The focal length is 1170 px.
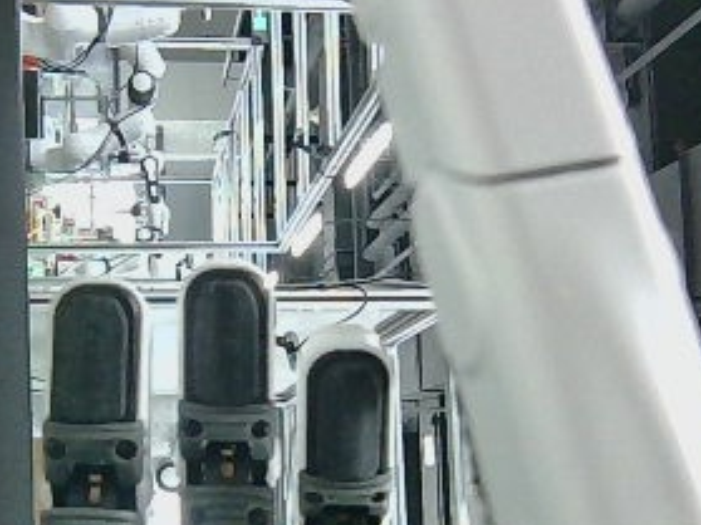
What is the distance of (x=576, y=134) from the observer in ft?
0.348

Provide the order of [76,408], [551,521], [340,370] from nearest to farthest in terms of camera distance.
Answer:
[551,521]
[76,408]
[340,370]

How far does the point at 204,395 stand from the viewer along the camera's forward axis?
221 mm

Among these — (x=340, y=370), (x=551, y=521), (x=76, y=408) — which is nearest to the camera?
(x=551, y=521)

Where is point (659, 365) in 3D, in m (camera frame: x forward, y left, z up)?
(0.099, -0.026, -0.009)

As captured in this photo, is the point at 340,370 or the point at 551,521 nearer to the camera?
the point at 551,521

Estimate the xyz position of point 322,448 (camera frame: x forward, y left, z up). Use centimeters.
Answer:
(22.4, 0.5, -3.6)

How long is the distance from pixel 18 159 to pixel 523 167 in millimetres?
652

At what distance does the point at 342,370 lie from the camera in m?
0.228

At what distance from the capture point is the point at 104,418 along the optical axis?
0.676 ft

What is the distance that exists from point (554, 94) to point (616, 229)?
0.014m

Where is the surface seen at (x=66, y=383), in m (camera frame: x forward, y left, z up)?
(0.209, 0.052, -0.022)

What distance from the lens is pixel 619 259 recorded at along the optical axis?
102 mm

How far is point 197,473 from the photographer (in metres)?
0.217

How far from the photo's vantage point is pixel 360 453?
223 millimetres

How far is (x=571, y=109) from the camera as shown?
10.7cm

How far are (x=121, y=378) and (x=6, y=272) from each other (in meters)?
0.523

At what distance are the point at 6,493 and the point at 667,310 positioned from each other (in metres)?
0.640

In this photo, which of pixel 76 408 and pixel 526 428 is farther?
pixel 76 408

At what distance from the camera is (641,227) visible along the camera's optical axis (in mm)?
106

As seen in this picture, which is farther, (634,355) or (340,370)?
(340,370)
